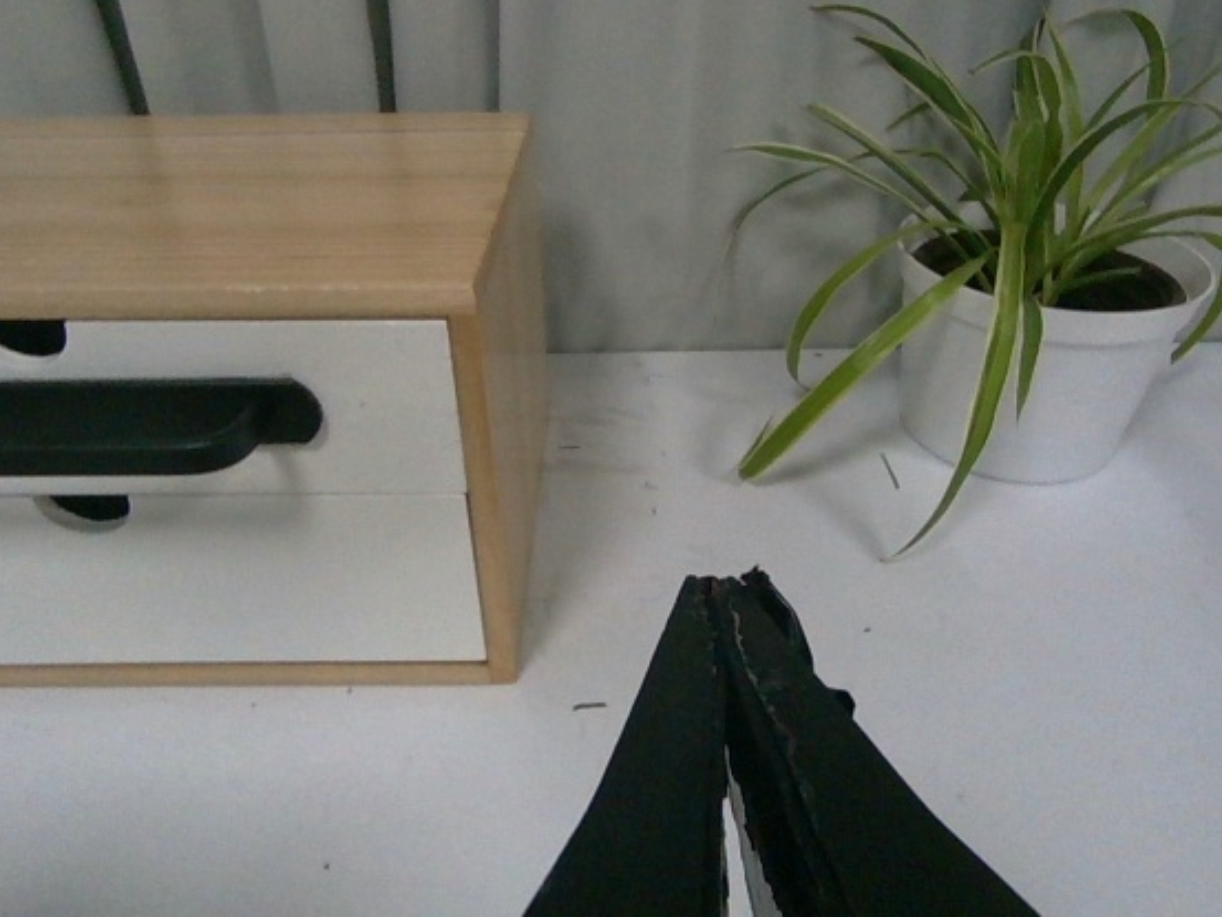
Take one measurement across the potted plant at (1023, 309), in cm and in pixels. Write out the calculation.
Real span ≈ 27.3 cm
Opposite edges: (1023, 43), (1023, 480)
Span in pixels = 480 - 43 = 437 px
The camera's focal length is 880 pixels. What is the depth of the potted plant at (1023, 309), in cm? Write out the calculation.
Depth = focal length * real span / span in pixels = 880 * 27.3 / 437 = 55.0 cm
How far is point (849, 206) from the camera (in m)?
0.622
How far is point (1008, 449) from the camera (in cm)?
53.8
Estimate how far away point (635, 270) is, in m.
0.655
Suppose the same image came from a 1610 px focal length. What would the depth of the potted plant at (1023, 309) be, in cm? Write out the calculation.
Depth = focal length * real span / span in pixels = 1610 * 27.3 / 437 = 100.6 cm
